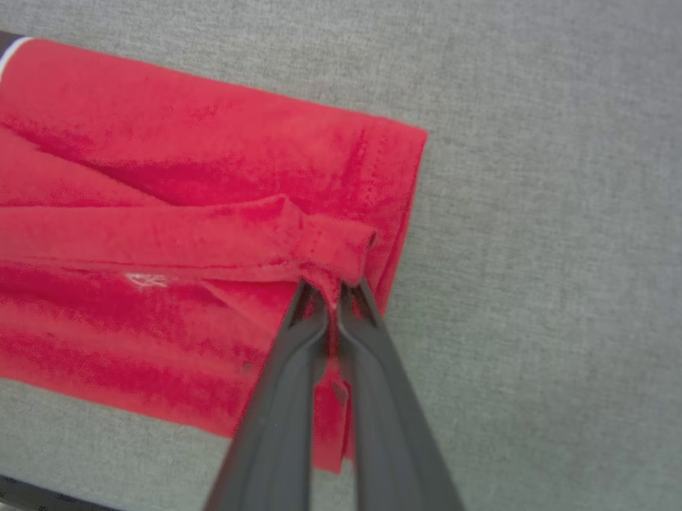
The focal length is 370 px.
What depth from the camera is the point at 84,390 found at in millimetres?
131

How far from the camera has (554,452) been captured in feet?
0.450

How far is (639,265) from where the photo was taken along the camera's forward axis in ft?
0.459

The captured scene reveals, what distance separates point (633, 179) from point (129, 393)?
20.6 cm

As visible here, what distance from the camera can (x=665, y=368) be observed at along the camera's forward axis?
0.139 metres

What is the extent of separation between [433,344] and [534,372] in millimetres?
39

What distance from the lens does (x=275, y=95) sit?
126 millimetres

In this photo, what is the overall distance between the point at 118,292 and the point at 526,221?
0.497ft

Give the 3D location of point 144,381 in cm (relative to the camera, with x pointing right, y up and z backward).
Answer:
(-7.1, -4.6, -13.0)

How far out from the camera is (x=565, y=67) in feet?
0.471

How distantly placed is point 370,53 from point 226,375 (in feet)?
0.428

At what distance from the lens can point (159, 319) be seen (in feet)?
0.422

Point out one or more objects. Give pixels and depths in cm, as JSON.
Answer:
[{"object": "garment", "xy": [111, 203], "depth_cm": 12.5}]

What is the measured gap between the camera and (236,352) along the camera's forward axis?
0.129 m

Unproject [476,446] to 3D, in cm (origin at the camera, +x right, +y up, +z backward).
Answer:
(5.0, -7.0, -13.6)
